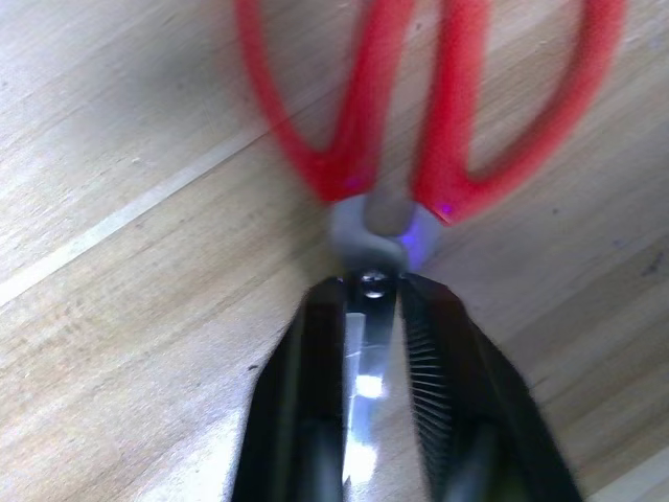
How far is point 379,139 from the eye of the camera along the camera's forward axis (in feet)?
0.328

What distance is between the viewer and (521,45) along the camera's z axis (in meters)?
0.099

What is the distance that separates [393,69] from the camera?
9.8 cm

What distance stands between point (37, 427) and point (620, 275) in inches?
6.35

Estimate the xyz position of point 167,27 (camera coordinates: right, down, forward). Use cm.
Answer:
(-3.9, -5.3, 9.6)

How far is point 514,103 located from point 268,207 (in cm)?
6.7

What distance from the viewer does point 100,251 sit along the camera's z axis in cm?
10.3

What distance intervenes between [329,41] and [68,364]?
0.105m

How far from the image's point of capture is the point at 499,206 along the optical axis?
0.105 m

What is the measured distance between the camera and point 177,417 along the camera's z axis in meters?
0.110

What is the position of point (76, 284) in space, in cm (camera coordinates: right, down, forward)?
(-6.5, 0.8, 10.4)

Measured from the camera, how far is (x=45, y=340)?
0.345 ft

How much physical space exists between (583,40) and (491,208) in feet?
0.157

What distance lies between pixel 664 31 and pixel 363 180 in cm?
8.5

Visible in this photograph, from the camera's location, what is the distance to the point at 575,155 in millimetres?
105

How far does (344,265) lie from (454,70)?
0.055 metres

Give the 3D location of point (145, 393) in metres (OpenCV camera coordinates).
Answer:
(-0.049, 0.037, 0.109)

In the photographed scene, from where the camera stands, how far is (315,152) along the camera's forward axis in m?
0.101
